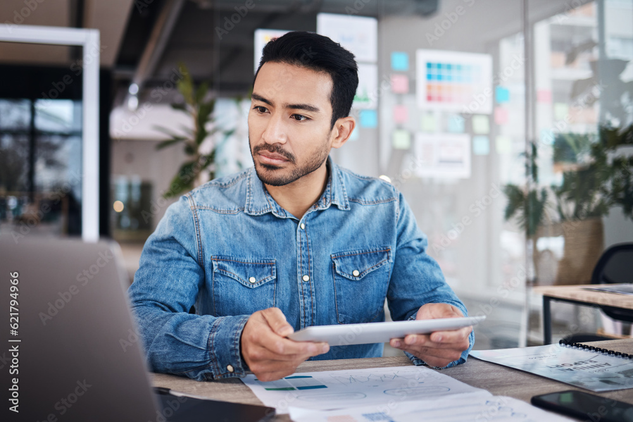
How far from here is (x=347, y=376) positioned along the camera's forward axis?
3.08ft

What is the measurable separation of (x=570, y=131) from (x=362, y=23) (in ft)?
5.57

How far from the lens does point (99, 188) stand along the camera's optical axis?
728 centimetres

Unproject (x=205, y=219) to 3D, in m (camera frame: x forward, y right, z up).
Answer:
(1.33, -0.28, -0.02)

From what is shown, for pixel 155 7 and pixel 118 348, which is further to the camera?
pixel 155 7

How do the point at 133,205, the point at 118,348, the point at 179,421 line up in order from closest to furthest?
the point at 118,348 < the point at 179,421 < the point at 133,205

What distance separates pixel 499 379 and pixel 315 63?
907 millimetres

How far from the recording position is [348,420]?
0.71m

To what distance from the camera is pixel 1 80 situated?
6441 millimetres

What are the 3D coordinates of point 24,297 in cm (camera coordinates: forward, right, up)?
(52, -29, -9)

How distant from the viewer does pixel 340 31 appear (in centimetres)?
390

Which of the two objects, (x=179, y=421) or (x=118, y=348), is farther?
(x=179, y=421)

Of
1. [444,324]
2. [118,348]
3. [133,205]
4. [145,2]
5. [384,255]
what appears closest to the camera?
[118,348]

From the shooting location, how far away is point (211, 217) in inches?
52.6

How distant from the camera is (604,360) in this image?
1.06 m

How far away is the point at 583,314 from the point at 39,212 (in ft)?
18.4

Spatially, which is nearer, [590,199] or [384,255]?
[384,255]

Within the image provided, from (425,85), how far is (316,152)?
273 centimetres

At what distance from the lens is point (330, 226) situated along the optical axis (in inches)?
55.5

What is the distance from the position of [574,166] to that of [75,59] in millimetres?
5264

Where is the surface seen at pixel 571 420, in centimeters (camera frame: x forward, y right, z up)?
(73, 36, -29)

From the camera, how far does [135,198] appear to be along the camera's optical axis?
661 inches

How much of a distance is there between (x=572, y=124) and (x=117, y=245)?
387 cm
